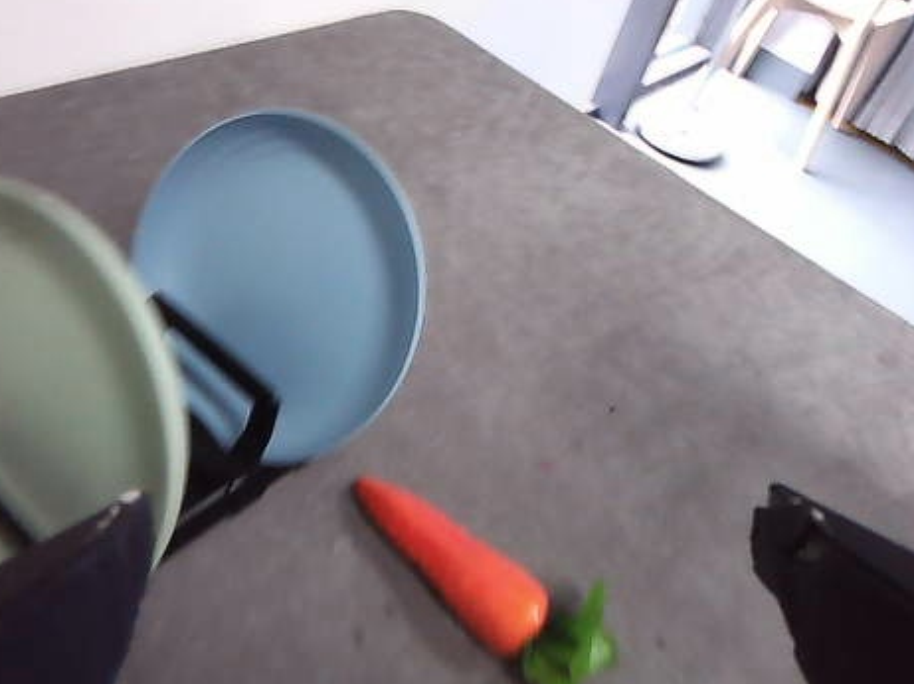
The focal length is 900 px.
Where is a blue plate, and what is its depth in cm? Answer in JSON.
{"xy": [275, 228], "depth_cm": 54.4}
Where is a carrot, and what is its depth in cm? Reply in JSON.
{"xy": [495, 598], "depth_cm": 49.5}
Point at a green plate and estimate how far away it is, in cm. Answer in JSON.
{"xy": [20, 325], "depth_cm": 45.1}
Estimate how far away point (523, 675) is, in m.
0.50
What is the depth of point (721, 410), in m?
0.72
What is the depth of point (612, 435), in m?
0.67
